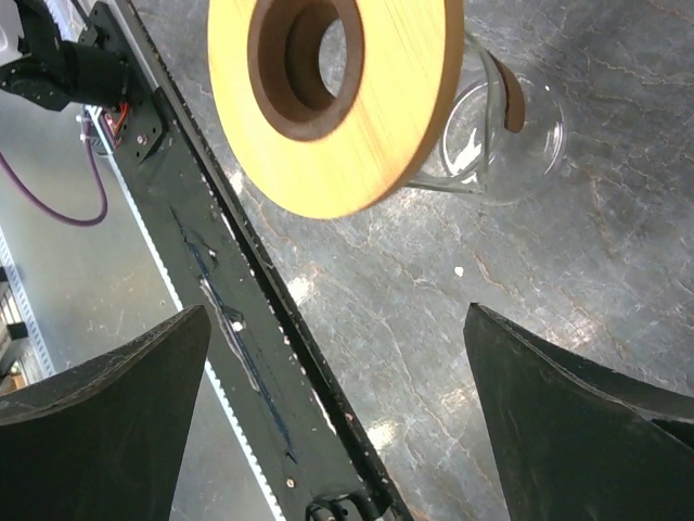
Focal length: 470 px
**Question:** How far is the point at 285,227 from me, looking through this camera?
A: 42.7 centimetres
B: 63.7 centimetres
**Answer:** A

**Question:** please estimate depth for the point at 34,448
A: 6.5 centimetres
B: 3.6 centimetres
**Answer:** A

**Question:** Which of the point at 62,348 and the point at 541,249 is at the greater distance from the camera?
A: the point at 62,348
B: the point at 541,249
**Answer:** A

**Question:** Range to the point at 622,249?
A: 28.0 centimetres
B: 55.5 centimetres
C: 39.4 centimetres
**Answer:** A

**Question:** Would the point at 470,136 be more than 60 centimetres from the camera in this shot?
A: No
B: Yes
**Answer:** A

